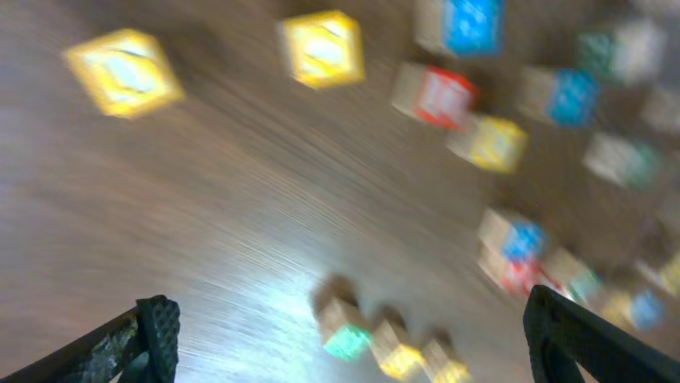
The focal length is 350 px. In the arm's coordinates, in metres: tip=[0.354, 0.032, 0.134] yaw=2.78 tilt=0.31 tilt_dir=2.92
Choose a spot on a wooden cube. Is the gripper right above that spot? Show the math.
Wooden cube: pixel (119, 65)
Going straight down, the gripper lands at: (271, 157)
Gap right in the image: about -0.068 m
Gap up in the image: about 0.059 m
Image right, in the arm's axes = (cos(yaw), sin(yaw)) = (cos(2.78), sin(2.78)) = (-0.935, 0.354)
Image up, in the arm's axes = (-sin(yaw), cos(yaw)) = (-0.354, -0.935)
Move = gap right * image right + gap up * image up = -0.068 * (-0.935, 0.354) + 0.059 * (-0.354, -0.935) = (0.043, -0.079) m
Target = tip + move = (0.354, 0.032) + (0.043, -0.079) = (0.397, -0.047) m
Length of the move = sqrt(0.043^2 + (-0.079)^2) = 0.090 m
Lined up (within 0.02 m)? 0.090 >= 0.02, so no
